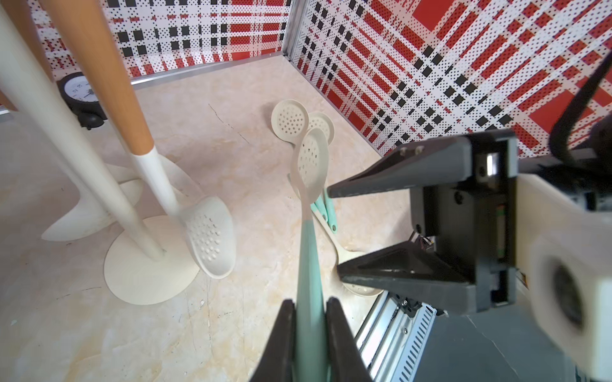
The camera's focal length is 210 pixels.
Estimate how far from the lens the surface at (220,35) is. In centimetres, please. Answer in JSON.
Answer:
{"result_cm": 62.6}
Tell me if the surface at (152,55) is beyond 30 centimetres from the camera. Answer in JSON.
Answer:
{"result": true}
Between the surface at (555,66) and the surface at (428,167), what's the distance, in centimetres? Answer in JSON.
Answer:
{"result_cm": 58.8}
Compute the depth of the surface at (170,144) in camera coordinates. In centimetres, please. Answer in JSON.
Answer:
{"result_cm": 47.0}
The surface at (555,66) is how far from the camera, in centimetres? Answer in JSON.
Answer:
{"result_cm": 44.1}
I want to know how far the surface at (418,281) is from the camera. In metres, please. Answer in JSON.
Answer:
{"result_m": 0.134}
